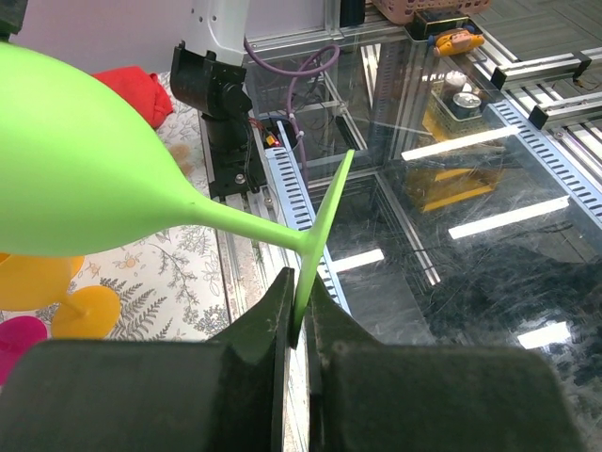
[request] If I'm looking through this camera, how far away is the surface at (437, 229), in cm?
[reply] 46.1 centimeters.
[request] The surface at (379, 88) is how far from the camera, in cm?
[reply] 63.9 centimeters.
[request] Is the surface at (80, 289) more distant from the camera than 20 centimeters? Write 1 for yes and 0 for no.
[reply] 1
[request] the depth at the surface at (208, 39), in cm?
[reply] 41.3 centimeters.
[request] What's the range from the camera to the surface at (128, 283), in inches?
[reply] 17.0 inches.
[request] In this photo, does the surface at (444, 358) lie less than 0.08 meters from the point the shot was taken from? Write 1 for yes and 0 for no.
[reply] 1
